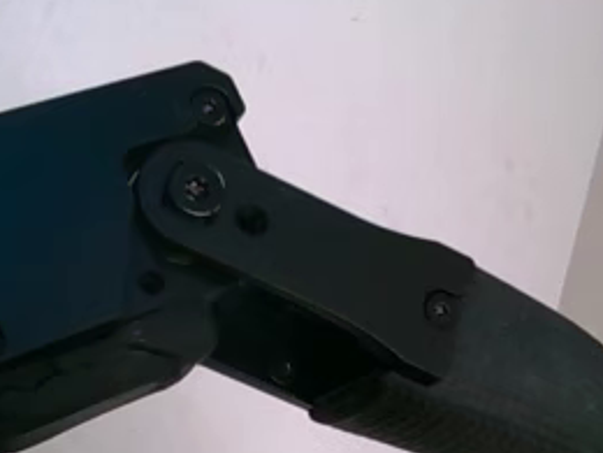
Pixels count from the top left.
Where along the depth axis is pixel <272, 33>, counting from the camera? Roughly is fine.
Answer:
342 mm.
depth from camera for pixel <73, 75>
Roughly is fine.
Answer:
263 mm.
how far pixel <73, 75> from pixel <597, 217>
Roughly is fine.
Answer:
443 mm.
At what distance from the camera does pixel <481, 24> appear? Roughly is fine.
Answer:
488 mm.
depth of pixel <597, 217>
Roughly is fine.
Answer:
619 mm.
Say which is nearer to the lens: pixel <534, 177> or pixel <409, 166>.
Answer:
Pixel <409, 166>.
